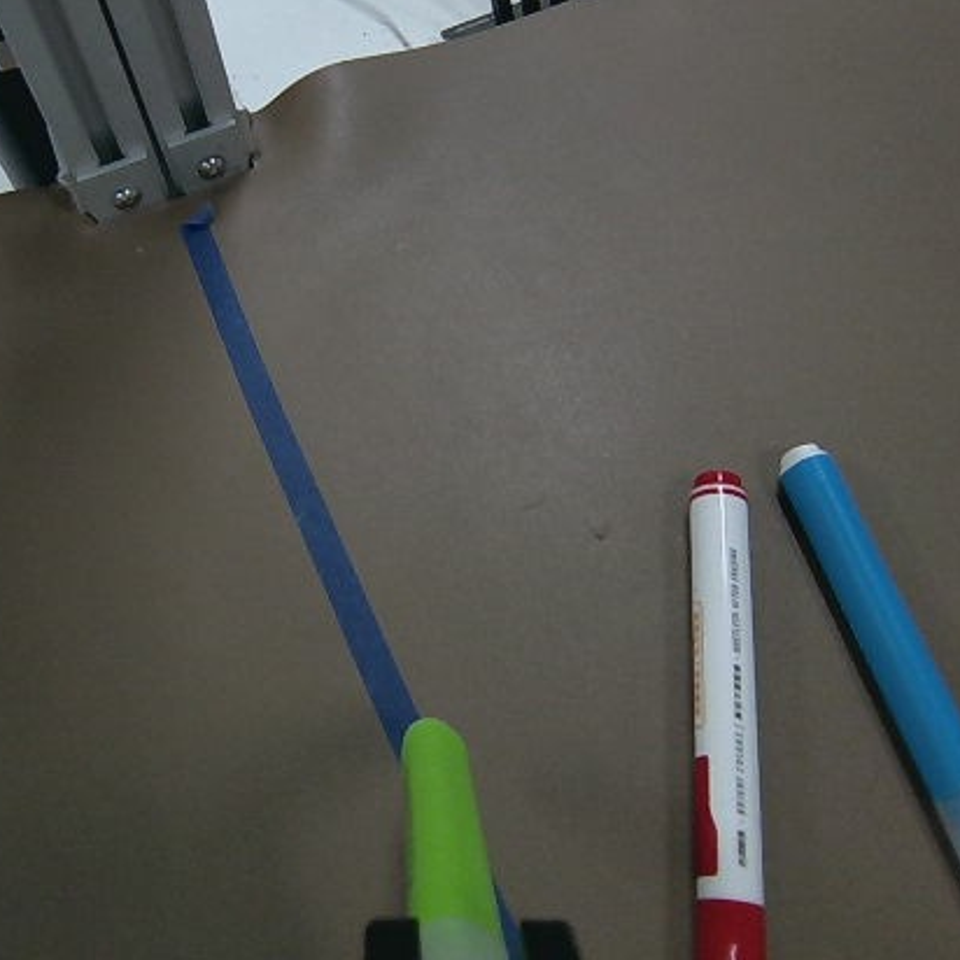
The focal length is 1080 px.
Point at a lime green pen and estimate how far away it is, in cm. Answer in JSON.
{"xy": [455, 907], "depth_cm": 17.6}
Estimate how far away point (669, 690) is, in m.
0.287
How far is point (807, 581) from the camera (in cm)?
29.9
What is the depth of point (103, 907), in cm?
27.2
